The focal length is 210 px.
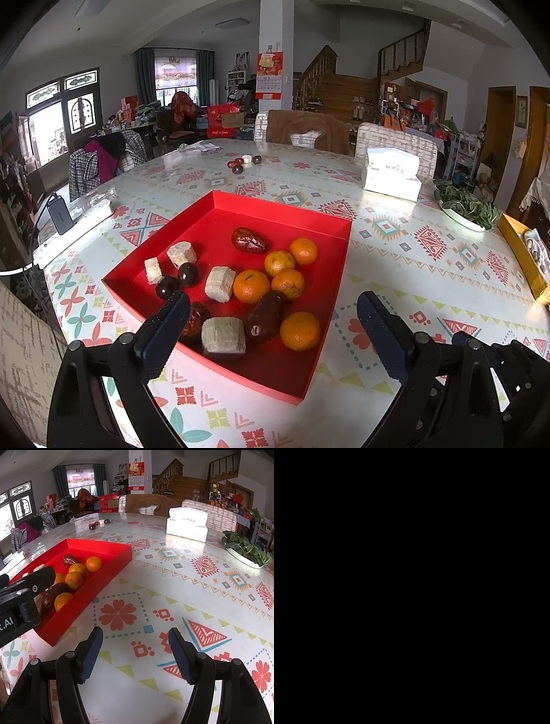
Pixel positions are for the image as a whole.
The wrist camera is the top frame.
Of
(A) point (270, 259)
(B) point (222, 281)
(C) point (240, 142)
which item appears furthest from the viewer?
(C) point (240, 142)

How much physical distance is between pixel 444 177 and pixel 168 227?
4.25 metres

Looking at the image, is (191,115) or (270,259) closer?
(270,259)

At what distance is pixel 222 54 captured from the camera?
4.76m

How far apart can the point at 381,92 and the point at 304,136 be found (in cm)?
251.2

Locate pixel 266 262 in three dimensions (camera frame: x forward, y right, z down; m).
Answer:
(0.226, -0.008, 0.031)

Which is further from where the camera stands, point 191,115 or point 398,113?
point 191,115

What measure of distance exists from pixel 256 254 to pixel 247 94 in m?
2.91

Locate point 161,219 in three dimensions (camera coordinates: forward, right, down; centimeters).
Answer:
(33.6, -19.9, -2.3)

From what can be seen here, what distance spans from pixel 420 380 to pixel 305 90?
13.055ft

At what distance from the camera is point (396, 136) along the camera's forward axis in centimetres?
76.7

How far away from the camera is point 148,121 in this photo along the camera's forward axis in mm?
2698

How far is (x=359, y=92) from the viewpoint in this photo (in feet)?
10.21

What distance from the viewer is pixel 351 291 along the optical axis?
22.1 cm

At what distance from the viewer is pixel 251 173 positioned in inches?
19.89

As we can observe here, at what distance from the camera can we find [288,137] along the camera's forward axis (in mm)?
933

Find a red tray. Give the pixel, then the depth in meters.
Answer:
[281,211], 0.310 meters

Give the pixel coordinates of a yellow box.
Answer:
(519,251)

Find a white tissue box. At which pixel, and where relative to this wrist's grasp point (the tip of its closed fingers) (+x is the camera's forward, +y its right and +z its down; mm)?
[392,174], offset (272, 261, -162)

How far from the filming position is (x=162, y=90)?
422.1cm
